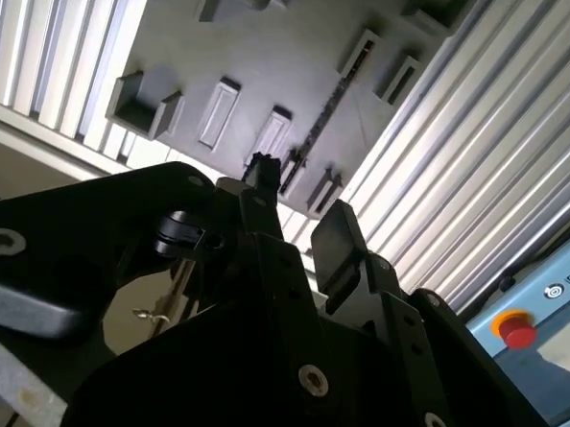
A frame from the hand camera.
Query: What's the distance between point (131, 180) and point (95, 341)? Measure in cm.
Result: Estimated: 4.2 centimeters.
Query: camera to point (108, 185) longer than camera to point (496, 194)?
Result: nope
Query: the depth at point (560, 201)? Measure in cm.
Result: About 34.5 centimeters from the camera.
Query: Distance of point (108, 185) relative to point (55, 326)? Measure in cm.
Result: Straight line: 3.7 centimeters.
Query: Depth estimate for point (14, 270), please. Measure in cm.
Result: Estimated at 6.2 centimeters.
